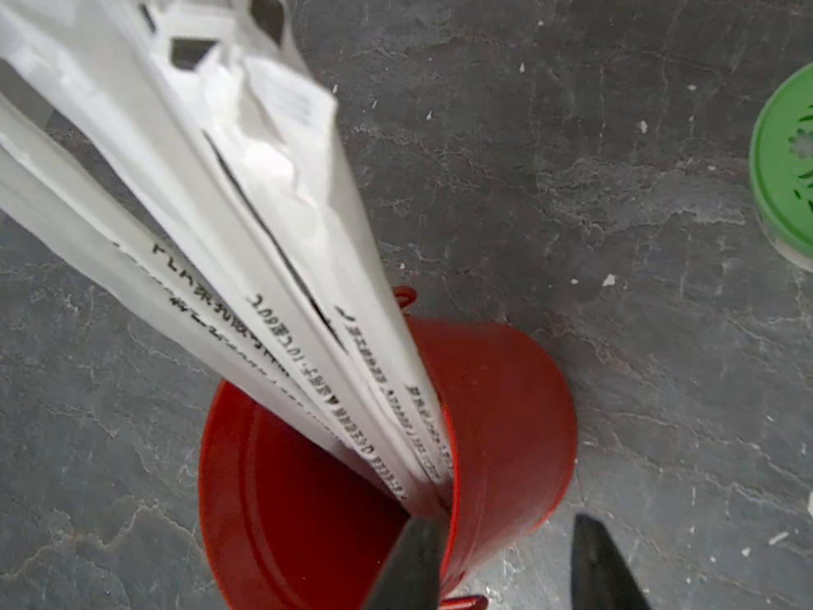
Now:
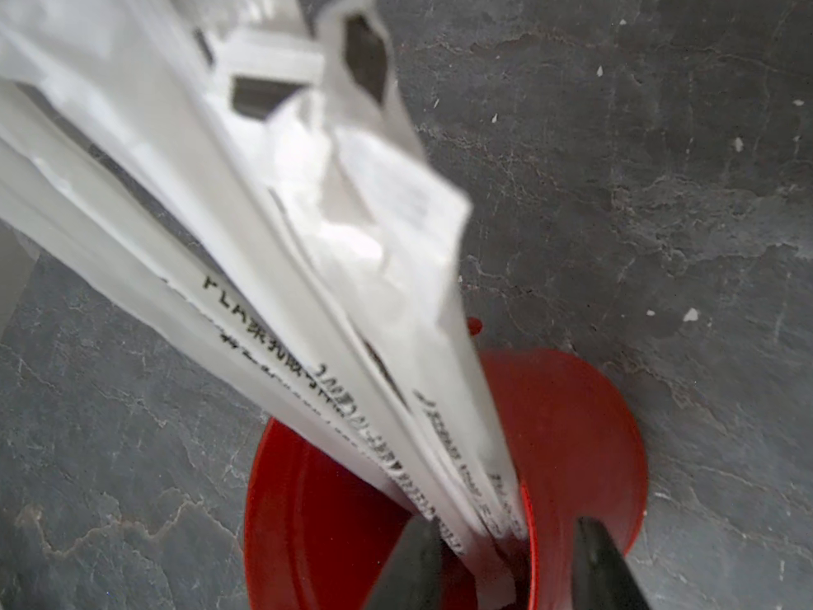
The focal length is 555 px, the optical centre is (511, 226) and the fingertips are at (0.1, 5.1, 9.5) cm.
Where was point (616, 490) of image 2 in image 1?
[547, 440]
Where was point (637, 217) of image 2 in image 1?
[559, 196]
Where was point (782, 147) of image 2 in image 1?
[680, 127]
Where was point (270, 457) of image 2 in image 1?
[222, 419]
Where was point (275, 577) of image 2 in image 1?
[235, 548]
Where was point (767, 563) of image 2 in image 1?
[681, 491]
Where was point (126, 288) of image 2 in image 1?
[80, 252]
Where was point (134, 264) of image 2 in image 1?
[88, 230]
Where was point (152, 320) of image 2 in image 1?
[106, 283]
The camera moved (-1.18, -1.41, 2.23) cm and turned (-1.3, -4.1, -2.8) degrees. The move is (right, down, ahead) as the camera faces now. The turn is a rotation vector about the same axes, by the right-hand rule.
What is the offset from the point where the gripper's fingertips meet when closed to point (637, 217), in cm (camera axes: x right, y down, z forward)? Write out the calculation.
Same point in image 1: (559, 196)
Lens distortion: small
With the camera's turn undone = (559, 196) rotated by (1.3, 4.1, 2.8) degrees = (601, 186)
Shift in x = 601 - 637 = -36 px
Pixels from centre = 601 - 511 = 90 px
Depth = (focal length · move right - pixels from centre · move ahead) / shift = (555 · (-1.18) - 90 · 2.23) / (-36) = (-654.9 - 200.7) / (-36) = -855.6 / (-36) = 23.8 cm
Right of the camera = (x - centre x) · depth / focal length = (637 - 511) · 23.8 / 555 = 5.4 cm
Down from the camera = (y - centre y) · depth / focal length = (217 - 226) · 23.8 / 555 = -0.4 cm
From the fingertips = (right, down, depth) - fingertips = (5.4, -0.4, 23.8) - (0.1, 5.1, 9.5) = (5.3, -5.5, 14.3) cm
If I closed now, would that point be between the fingertips? no
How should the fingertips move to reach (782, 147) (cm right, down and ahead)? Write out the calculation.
Same point in image 1: (680, 127)
Lens distortion: small
With the camera's turn undone = (680, 127) rotated by (1.3, 4.1, 2.8) degrees = (730, 121)
Shift in x = 730 - 782 = -52 px
Pixels from centre = 730 - 511 = 219 px
Depth = (focal length · move right - pixels from centre · move ahead) / shift = (555 · (-1.18) - 219 · 2.23) / (-52) = (-654.9 - 488.37) / (-52) = -1143.27 / (-52) = 22.0 cm
Right of the camera ≈ 10.8 cm
Down from the camera ≈ -2.9 cm
From the fingertips = (right, down, depth) - fingertips = (10.8, -2.9, 22.0) - (0.1, 5.1, 9.5) = (10.7, -8.0, 12.5) cm
If I closed now, would that point be between the fingertips? no
